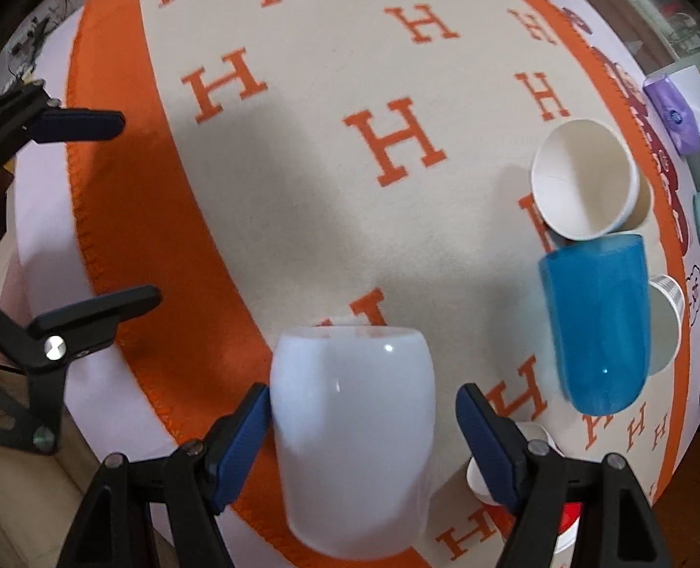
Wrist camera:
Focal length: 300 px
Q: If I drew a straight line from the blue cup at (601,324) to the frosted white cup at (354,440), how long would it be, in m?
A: My estimate is 0.139 meters.
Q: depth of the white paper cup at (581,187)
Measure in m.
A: Close to 0.129 meters.
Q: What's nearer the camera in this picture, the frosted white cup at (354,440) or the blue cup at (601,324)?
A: The closer one is the frosted white cup.
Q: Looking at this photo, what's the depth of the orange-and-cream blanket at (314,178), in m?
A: About 0.139 meters.
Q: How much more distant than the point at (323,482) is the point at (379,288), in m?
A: Approximately 0.059 meters.
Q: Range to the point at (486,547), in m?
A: The point at (486,547) sits about 0.149 meters away.
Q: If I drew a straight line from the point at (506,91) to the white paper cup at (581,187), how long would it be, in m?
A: Close to 0.089 meters.
